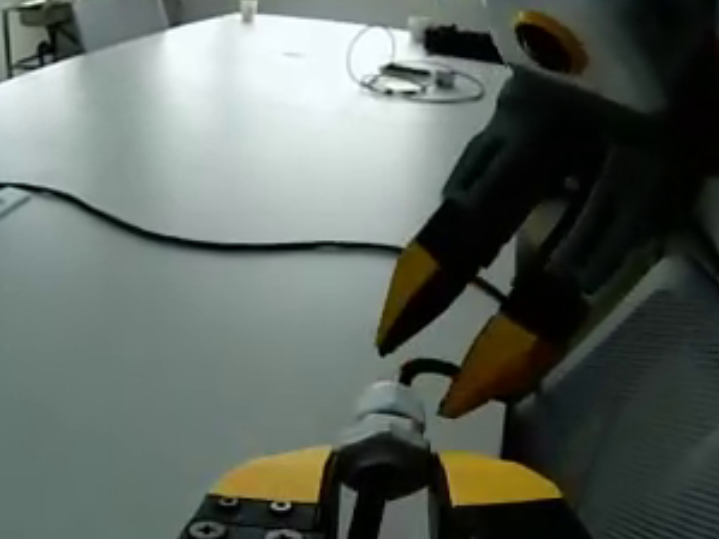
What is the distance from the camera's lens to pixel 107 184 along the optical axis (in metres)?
0.579

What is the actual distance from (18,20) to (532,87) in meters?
3.925

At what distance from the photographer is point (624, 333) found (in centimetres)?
27.5

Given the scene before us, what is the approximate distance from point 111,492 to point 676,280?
35.3cm

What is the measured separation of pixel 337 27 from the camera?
1.729m

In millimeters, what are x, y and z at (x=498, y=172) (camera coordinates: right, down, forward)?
(56, -39, 198)

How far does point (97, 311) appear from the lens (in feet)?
1.293

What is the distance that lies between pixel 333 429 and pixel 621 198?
0.783 feet

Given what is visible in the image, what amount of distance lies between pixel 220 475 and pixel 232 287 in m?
0.191

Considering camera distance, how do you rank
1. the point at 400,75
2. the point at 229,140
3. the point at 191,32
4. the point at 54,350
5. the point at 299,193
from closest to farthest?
the point at 54,350, the point at 299,193, the point at 229,140, the point at 400,75, the point at 191,32

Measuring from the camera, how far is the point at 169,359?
0.362 meters

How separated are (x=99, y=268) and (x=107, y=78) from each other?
0.764m

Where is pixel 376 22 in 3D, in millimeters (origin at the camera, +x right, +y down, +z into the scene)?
(75, -1207, 2297)

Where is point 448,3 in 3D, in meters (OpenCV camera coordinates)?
(0.412, -1.243, 2.134)

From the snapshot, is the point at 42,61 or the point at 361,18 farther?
the point at 42,61

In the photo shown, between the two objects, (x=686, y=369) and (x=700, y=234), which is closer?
(x=686, y=369)

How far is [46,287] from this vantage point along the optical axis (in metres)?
0.408

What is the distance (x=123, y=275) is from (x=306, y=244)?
0.184 metres

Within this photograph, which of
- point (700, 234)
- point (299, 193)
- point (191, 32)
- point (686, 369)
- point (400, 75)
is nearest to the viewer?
point (686, 369)

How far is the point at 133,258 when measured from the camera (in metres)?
0.460

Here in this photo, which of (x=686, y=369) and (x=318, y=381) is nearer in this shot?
(x=686, y=369)

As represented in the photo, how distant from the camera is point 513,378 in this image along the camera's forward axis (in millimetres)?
176

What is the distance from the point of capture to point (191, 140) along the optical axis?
710 mm
